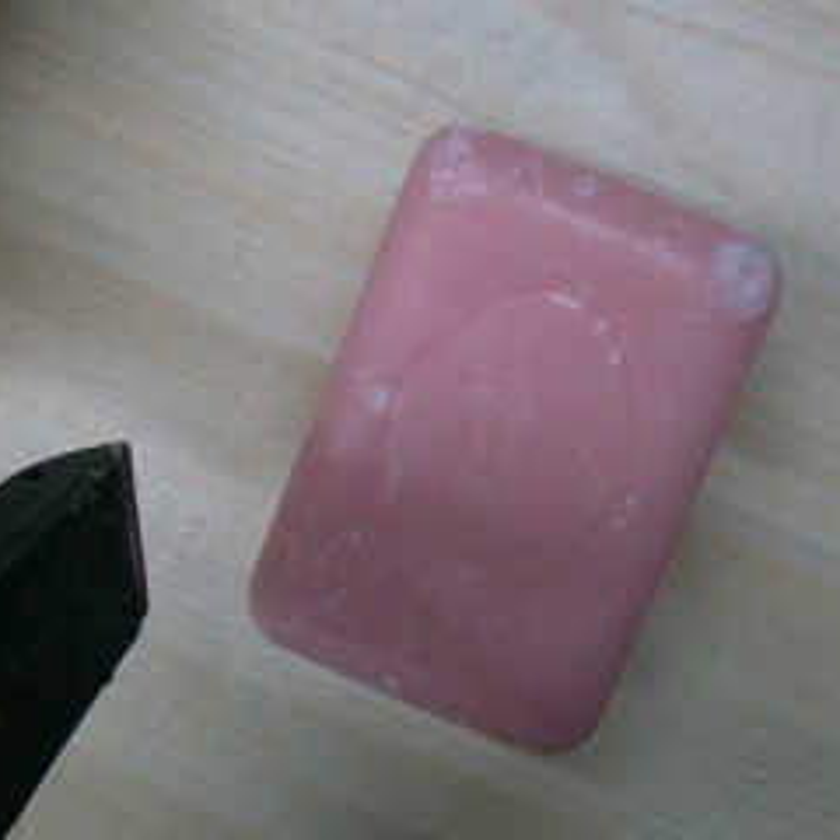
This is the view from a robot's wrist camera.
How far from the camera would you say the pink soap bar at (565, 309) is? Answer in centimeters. 9.8 centimeters
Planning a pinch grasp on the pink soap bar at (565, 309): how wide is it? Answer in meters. 0.049 meters
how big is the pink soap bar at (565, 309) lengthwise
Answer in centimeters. 7.4 centimeters
